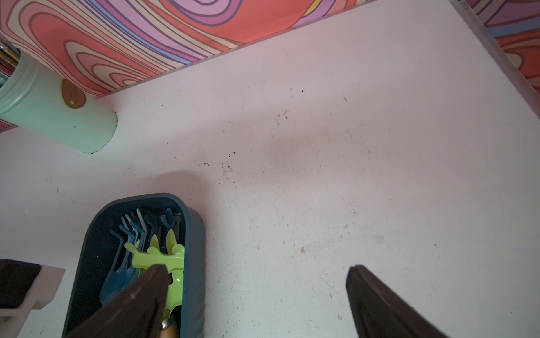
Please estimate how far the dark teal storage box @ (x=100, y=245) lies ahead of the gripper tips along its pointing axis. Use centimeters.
About 13.9 cm
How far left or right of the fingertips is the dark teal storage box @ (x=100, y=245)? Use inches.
9.5 in left
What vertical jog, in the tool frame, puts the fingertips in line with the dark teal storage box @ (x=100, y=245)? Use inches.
5.2 in down
